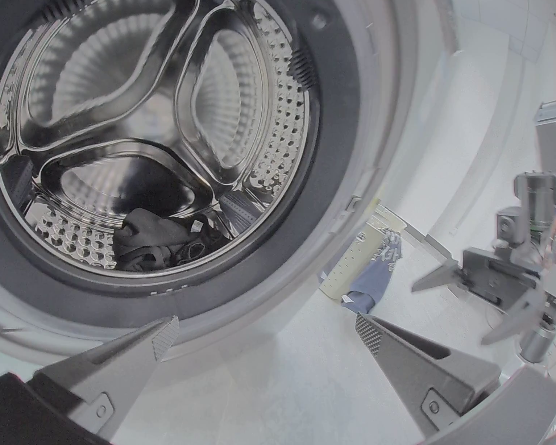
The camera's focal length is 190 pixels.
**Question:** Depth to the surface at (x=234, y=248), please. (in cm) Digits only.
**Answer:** 26.0

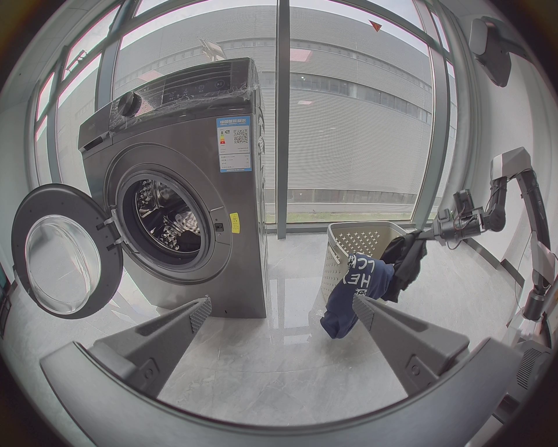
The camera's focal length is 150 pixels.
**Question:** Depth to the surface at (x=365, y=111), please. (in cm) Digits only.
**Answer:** 88.4

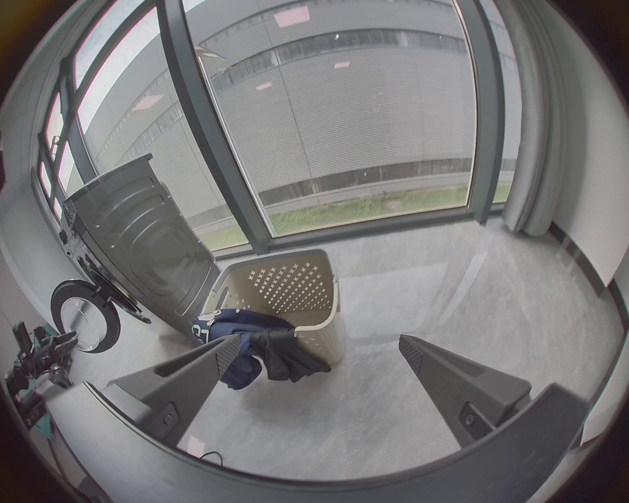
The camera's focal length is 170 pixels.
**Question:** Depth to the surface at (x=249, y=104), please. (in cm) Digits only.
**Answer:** 66.9

